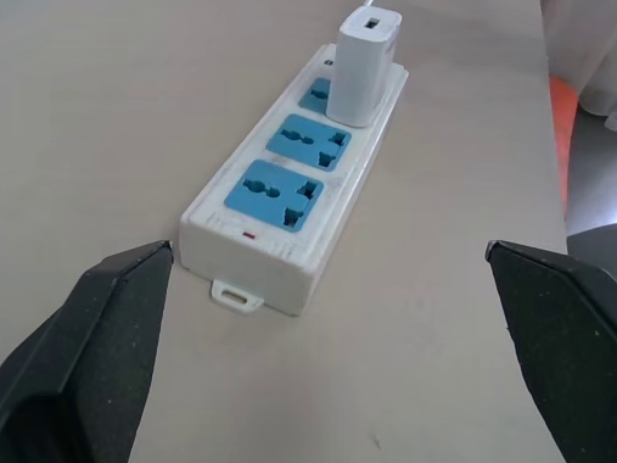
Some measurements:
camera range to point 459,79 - 35.6cm.
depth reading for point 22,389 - 5.6cm.
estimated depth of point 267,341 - 19.4cm.
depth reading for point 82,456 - 6.3cm.
